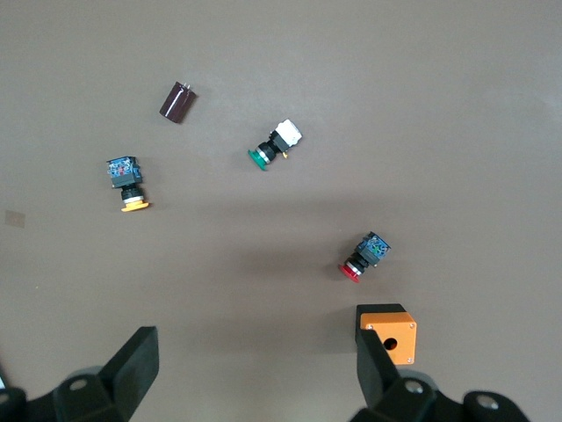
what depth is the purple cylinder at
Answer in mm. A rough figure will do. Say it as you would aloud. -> four hundred seventy-six millimetres
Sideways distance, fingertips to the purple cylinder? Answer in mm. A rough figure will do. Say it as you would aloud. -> one hundred thirty-three millimetres left
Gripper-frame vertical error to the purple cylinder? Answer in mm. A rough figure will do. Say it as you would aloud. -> one hundred seventy-eight millimetres up
